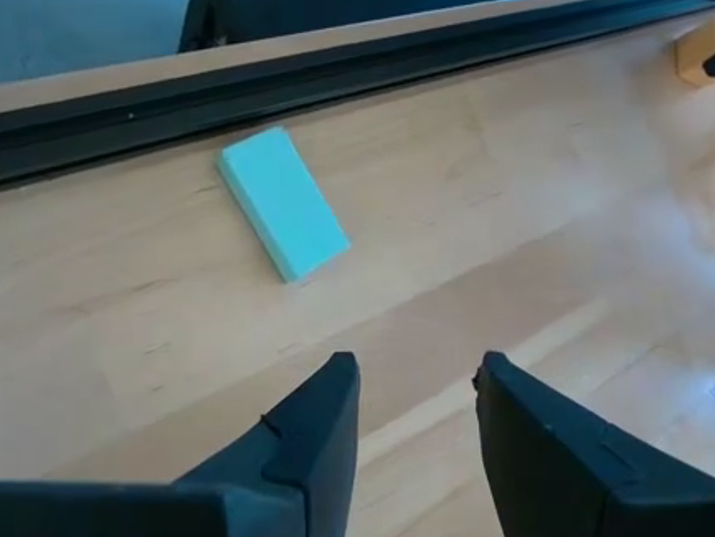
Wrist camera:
**Need the farther of point (618, 78) and point (182, 306) from the camera.**
Point (618, 78) is deeper.

**Compute the depth of the teal block located at (284, 228) in camera coordinates. Answer in meters.**
Somewhere near 0.225 m.

**closer one? point (165, 446) / the black rail located at (327, 75)**
Closer: point (165, 446)

**How much distance lies between the teal block located at (284, 228) and point (676, 463), point to point? Answer in meters.**
My estimate is 0.181 m.

**Where along the depth axis is point (591, 23), counting from the camera? Answer in meters.**
0.332 m from the camera.

**which of point (502, 99) and point (383, 455) does the camera see from farther away**
It's point (502, 99).

**What is the distance between the camera and point (676, 463)? Answer in meters.**
Around 0.061 m.

